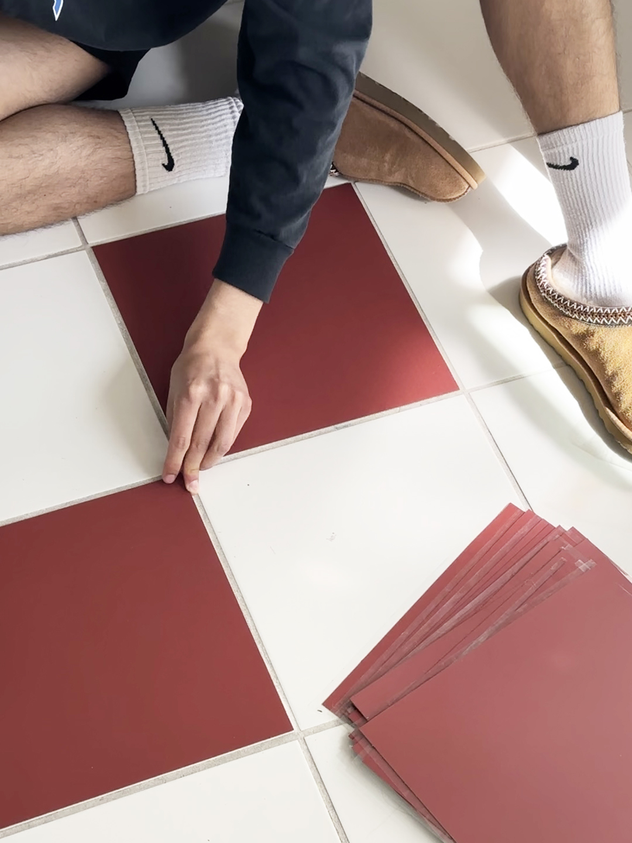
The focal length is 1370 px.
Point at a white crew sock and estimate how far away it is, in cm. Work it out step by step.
Position in the image: (181, 141)
Edge pixels: (134, 156), (236, 124)
Size in the image = √((236 − 134)² + (156 − 124)²) = 107 px
Actual size ≈ 13.0 cm
Distance = focal length × actual size / size in the image = 1370 × 13.0 / 107 = 166.4 cm
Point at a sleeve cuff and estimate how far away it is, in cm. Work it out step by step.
Position in the image: (250, 260)
Edge pixels: (224, 237), (275, 283)
Size in the image = √((275 − 224)² + (283 − 237)²) = 69 px
Actual size ≈ 7.2 cm
Distance = focal length × actual size / size in the image = 1370 × 7.2 / 69 = 143.0 cm
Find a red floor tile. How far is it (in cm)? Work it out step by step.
Position in the image: (302, 327)
Edge pixels: (105, 274), (443, 362)
Size in the image = √((443 − 105)² + (362 − 274)²) = 349 px
Actual size ≈ 40.8 cm
Distance = focal length × actual size / size in the image = 1370 × 40.8 / 349 = 160.2 cm
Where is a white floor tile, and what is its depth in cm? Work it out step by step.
Position in the image: (350, 533)
Edge pixels: (256, 624), (474, 417)
Size in the image = √((474 − 256)² + (624 − 417)²) = 301 px
Actual size ≈ 32.3 cm
Distance = focal length × actual size / size in the image = 1370 × 32.3 / 301 = 147.0 cm
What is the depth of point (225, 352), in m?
1.473
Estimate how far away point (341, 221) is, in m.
1.689
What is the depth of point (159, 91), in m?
1.764
